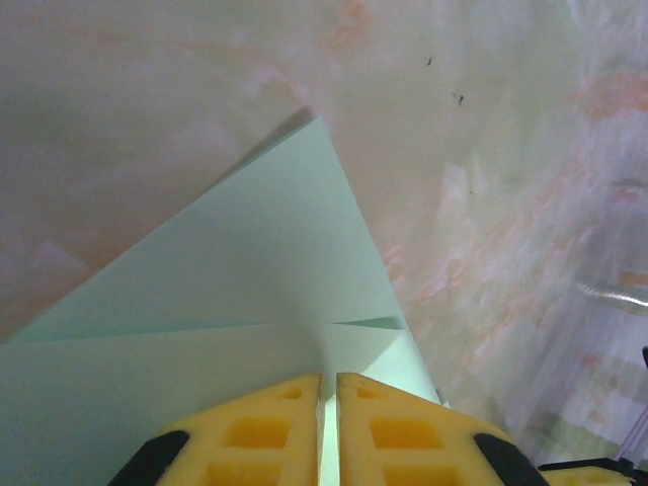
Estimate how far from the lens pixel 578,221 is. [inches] It's about 7.4 inches away.
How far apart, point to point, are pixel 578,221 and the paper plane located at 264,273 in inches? Estimated: 6.8 inches.
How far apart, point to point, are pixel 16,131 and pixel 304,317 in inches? Best guess: 2.3 inches.
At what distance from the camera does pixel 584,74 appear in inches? Its depth is about 6.2 inches.
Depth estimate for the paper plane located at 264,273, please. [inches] 3.0 inches.
